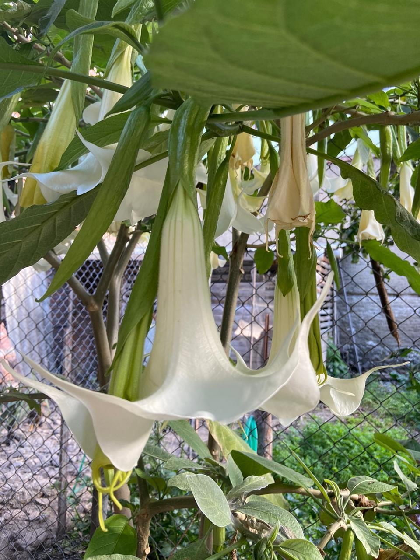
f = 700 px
1. What is the distance between the camera and the drooping leaf near (x=105, y=199)?
Estimated at 0.562 m.
